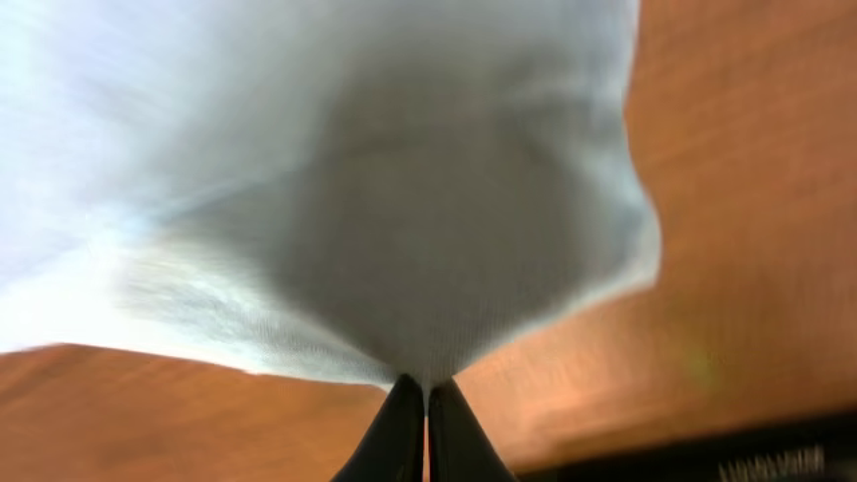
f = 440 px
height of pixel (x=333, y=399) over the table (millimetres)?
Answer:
0 millimetres
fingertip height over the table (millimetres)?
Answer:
87 millimetres
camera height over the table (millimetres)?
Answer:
153 millimetres
